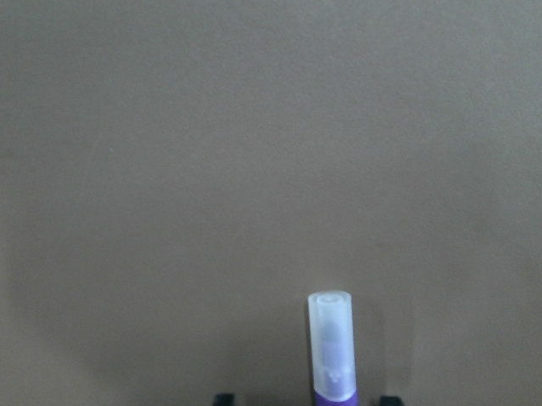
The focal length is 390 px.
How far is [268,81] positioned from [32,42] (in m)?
0.086

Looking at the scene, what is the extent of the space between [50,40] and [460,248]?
0.169 meters

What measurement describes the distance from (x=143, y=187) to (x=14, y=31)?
0.237 feet

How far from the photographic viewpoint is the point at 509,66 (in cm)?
14.2

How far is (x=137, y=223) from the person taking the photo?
0.149 meters

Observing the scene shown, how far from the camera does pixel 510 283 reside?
0.150 meters

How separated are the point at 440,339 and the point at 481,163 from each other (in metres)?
0.069

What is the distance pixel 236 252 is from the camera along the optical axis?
0.490ft

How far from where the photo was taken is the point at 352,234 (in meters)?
0.149

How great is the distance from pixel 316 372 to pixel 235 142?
89 millimetres

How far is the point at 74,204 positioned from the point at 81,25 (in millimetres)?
65

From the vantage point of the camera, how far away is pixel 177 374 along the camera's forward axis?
155 mm

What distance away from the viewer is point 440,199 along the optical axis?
0.482 feet

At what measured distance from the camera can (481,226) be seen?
148mm

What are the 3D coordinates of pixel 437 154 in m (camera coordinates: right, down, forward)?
(0.061, -0.018, 0.145)

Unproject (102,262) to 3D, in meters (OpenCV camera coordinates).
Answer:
(-0.064, 0.023, 0.150)

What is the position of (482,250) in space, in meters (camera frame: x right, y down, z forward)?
(0.080, 0.018, 0.149)

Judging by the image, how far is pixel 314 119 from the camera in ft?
0.473
